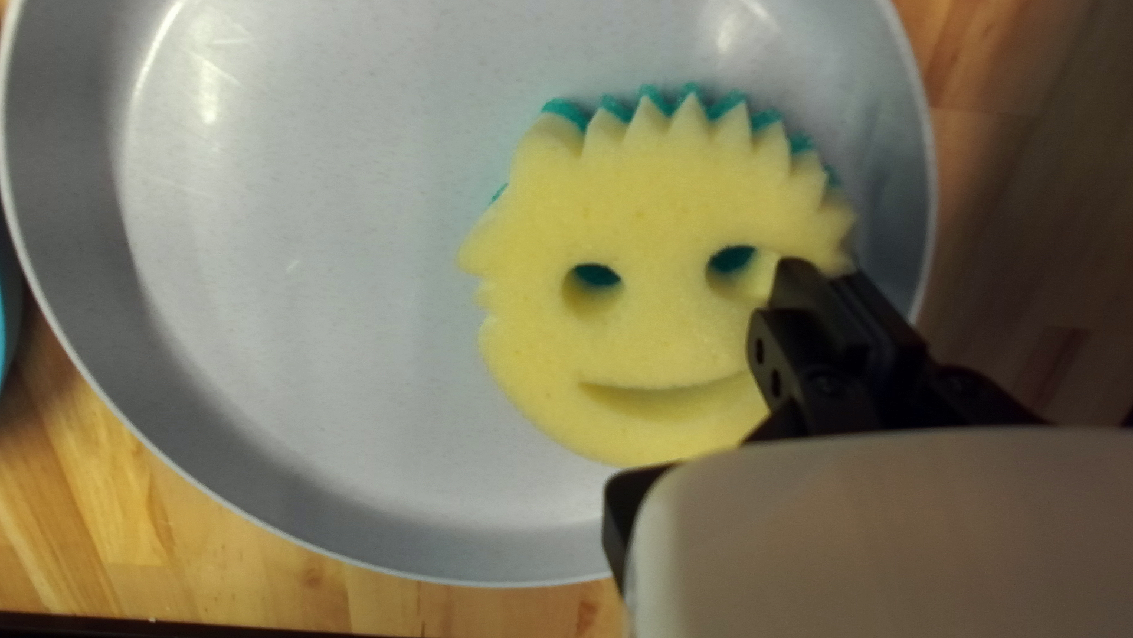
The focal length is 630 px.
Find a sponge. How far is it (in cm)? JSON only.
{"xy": [644, 338], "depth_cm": 16.0}
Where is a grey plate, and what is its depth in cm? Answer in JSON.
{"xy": [294, 307], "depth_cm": 20.4}
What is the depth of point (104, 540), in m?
0.27
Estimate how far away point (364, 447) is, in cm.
23.5
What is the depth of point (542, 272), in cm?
15.5
